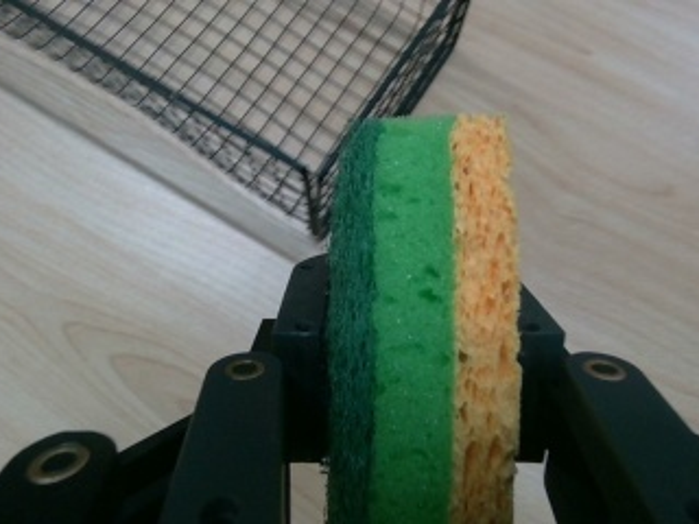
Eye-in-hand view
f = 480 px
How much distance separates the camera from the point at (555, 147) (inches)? Estimated at 10.1 inches.
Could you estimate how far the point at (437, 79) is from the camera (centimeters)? That's 26.8 centimeters.
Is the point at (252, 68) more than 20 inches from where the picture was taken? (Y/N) N.
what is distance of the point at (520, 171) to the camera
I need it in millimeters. Approximately 253 millimeters.
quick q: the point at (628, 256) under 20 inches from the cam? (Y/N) Y.
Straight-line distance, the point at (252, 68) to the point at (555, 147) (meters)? About 0.174 meters apart.
